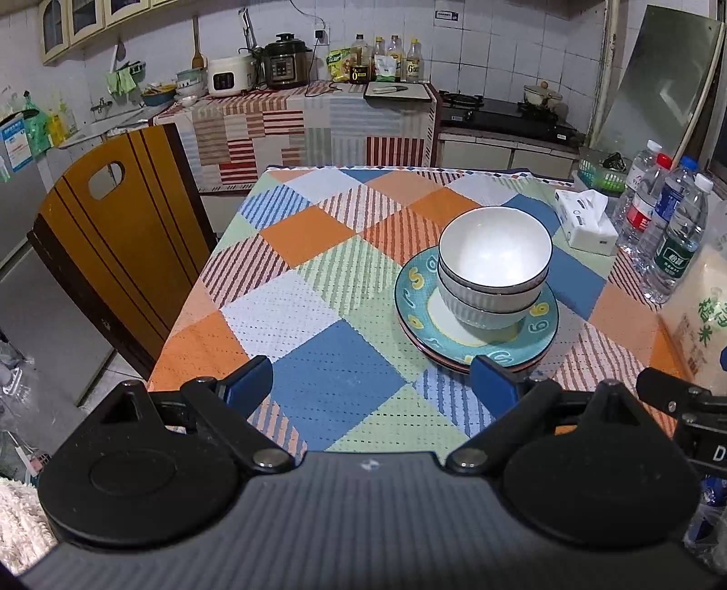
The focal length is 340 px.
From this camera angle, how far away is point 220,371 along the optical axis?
35.7 cm

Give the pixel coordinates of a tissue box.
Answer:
[584, 218]

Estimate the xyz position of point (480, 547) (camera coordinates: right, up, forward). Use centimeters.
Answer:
(1.7, -4.0, 3.7)

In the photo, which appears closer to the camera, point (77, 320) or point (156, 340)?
point (156, 340)

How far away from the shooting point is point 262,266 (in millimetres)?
493

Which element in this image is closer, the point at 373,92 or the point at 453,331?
the point at 453,331

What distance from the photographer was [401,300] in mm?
383

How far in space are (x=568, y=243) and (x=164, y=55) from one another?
6.910ft

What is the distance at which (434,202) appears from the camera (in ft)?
2.061

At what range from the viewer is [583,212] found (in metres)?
0.512

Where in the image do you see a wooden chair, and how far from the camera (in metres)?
[113,245], 0.483 metres

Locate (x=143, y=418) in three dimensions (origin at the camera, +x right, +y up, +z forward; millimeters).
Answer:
(-54, -33, 64)

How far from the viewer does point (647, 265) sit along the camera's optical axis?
446 millimetres

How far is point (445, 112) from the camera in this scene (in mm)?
1341

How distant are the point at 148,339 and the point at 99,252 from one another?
7.82 inches

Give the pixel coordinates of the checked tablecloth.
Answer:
[317, 282]

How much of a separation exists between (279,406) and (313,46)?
1.707 meters

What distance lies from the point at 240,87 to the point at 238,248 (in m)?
1.259

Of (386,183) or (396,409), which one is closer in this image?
(396,409)

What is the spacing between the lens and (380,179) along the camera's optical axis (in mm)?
695
